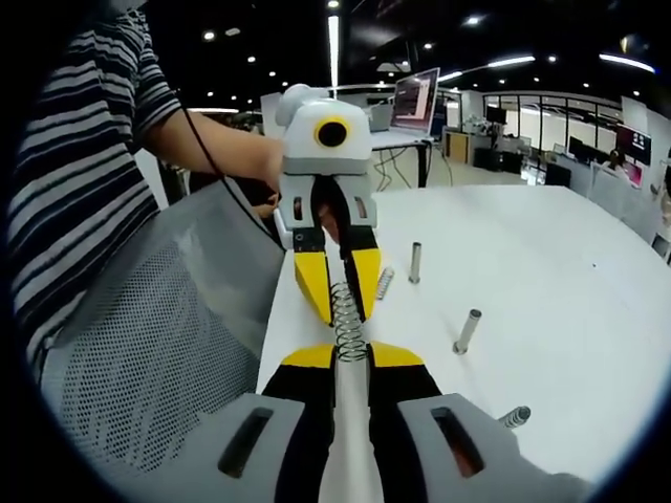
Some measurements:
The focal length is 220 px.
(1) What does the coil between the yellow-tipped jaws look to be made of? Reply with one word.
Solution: Metal
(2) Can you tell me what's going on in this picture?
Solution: In an office-like room, a person in a striped shirt is beside a white table with small metal parts on it, while two grippers with yellow tips meet at a coiled spring.
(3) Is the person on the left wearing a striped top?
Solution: Yes, a striped one.
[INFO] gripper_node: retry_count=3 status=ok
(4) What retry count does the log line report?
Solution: The log reports a retry count of 3.
(5) Find the real distance, not the image one, between the loose spring at [385, 280] and pixel [293, 194]. In m, please.
Solution: 0.183 meters
